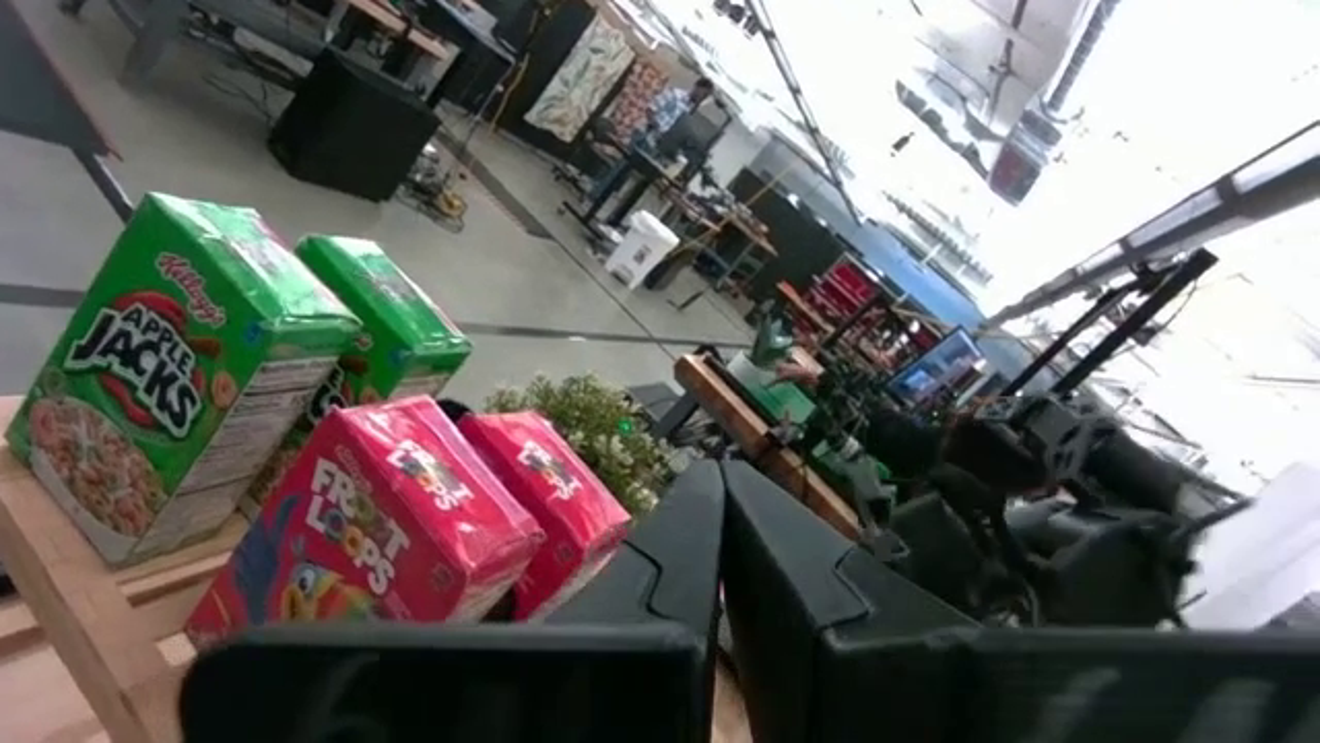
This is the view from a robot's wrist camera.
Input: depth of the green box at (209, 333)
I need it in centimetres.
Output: ~22.8 cm
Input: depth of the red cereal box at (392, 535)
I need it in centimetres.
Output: ~20.5 cm
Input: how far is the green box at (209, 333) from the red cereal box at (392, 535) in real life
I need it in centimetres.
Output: ~9.9 cm
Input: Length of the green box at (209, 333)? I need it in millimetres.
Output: ~131 mm
